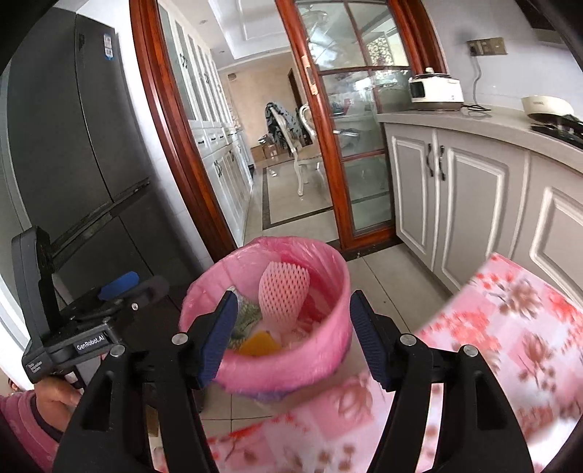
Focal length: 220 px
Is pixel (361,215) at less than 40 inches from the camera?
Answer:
No
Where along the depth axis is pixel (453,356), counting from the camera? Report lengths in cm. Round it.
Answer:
7 centimetres
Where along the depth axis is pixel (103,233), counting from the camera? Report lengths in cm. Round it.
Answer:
51 centimetres
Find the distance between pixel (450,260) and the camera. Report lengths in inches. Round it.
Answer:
29 inches
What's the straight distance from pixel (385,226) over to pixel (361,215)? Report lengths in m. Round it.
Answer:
0.17 metres
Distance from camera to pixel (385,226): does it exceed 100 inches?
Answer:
No
